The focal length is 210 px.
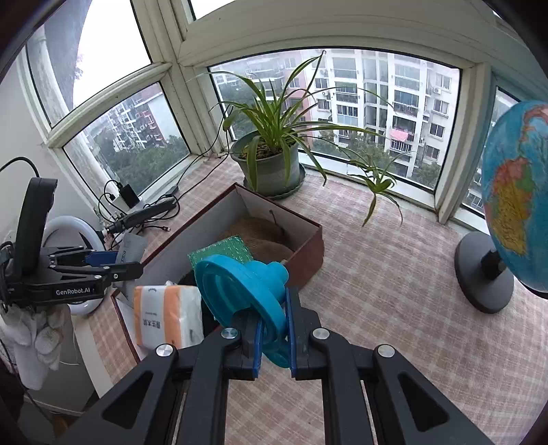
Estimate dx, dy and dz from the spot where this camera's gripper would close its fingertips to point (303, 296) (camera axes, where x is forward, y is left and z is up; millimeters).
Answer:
(195, -46, -57)

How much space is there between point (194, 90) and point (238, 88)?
0.14m

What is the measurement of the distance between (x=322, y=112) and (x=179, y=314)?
0.46 meters

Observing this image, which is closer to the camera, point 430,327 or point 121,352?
point 430,327

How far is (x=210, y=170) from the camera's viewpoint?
0.62 metres

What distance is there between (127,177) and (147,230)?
200 mm

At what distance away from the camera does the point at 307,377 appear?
0.06 m

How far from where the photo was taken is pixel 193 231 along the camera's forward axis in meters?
0.35

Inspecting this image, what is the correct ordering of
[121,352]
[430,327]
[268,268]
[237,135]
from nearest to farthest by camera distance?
1. [268,268]
2. [430,327]
3. [121,352]
4. [237,135]

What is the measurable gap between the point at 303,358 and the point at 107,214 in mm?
619

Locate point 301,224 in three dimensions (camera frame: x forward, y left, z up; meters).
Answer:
(0.303, -0.038, 0.019)

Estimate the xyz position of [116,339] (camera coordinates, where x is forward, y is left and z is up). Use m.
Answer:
(0.320, 0.337, -0.218)

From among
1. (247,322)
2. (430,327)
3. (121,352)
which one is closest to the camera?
(247,322)

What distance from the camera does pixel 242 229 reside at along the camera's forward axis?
371 mm

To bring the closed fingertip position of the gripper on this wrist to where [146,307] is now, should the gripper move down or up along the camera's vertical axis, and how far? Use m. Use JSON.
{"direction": "down", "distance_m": 0.054}

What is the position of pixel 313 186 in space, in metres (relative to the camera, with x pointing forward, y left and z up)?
(0.477, -0.090, 0.119)

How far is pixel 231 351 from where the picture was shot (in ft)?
0.23

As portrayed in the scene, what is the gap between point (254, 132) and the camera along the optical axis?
46.6 cm

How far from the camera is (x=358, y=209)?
0.41m

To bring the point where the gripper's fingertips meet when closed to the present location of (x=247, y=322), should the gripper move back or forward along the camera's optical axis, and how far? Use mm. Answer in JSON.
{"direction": "back", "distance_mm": 42}

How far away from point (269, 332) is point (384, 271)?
0.29 m

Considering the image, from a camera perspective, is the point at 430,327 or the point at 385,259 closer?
the point at 430,327

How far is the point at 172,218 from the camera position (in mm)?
514

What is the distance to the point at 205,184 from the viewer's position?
0.58 meters

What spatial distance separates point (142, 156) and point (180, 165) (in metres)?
0.14

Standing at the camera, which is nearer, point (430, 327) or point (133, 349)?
point (133, 349)

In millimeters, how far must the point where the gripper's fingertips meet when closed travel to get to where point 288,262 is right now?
122
